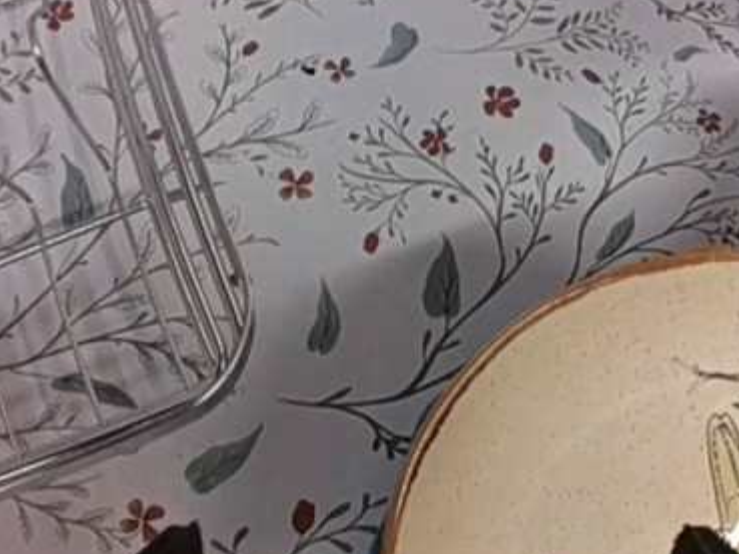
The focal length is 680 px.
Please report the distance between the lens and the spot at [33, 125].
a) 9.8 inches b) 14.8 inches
a) 9.8 inches

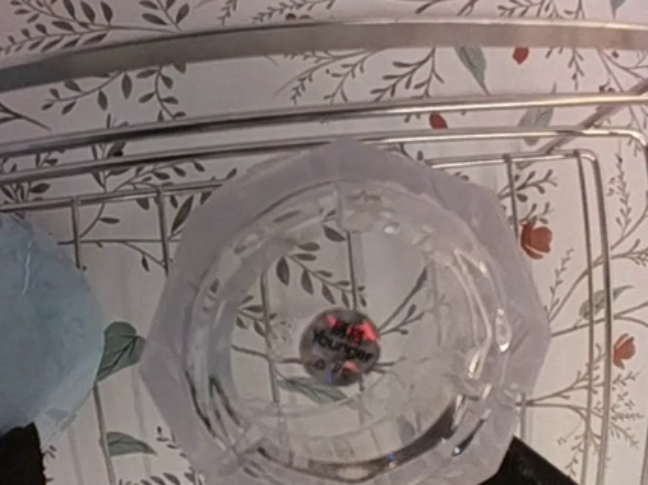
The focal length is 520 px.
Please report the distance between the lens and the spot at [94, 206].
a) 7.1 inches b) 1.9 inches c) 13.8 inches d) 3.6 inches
a) 7.1 inches

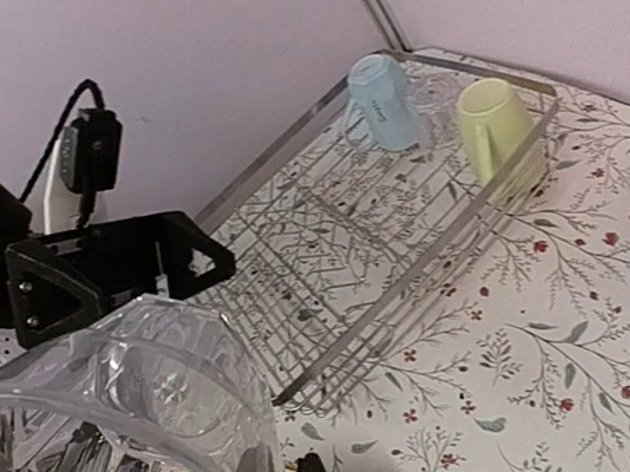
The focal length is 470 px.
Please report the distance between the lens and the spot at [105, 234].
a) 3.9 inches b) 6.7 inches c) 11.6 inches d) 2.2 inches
c) 11.6 inches

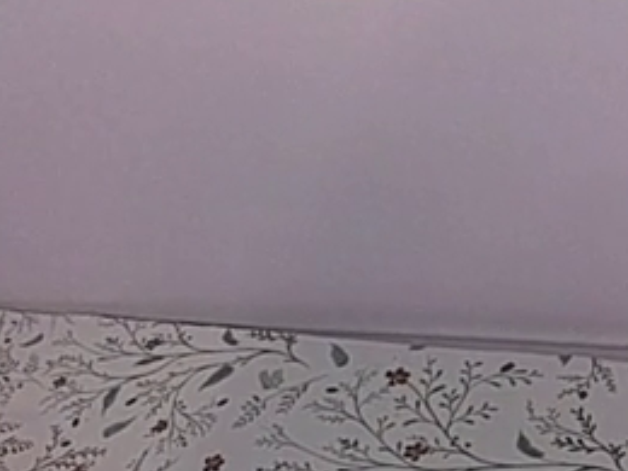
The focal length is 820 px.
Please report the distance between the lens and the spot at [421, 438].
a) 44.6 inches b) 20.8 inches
b) 20.8 inches

